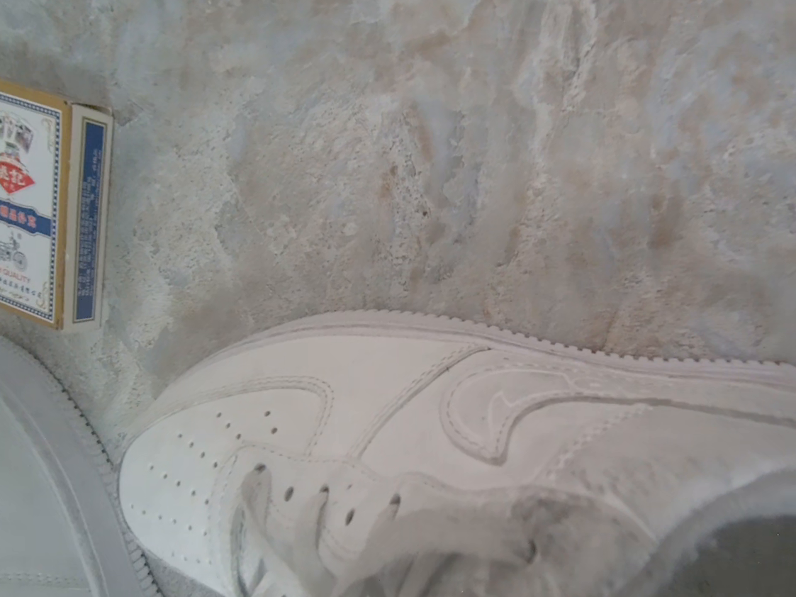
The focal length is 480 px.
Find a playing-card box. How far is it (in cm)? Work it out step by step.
Pixel: (23, 201)
Edges: (22, 314), (34, 91)
Span in pixels = √((34 − 22)² + (314 − 91)²) = 223 px
Physical span ≈ 8.2 cm
Depth = focal length × physical span ÷ span in pixels = 480 × 8.2 ÷ 223 = 17.7 cm
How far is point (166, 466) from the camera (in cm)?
16.2
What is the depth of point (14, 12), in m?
0.189
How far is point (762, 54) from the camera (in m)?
0.136
